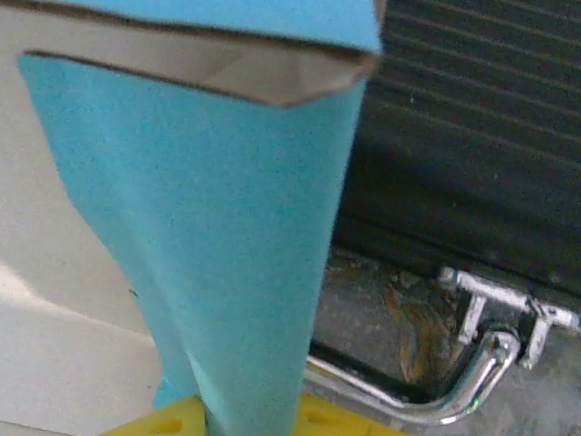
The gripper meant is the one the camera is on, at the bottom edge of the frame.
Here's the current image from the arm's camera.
- lens-to-black case at 494,115 distance (centimeters): 9.4
- required vertical gripper shift to the black case at 494,115, wrist frame (centimeters; use signs: + is up): 5.1
- the black case at 494,115 offset left or right of the fingertips (centimeters; count right as positive): 4.7
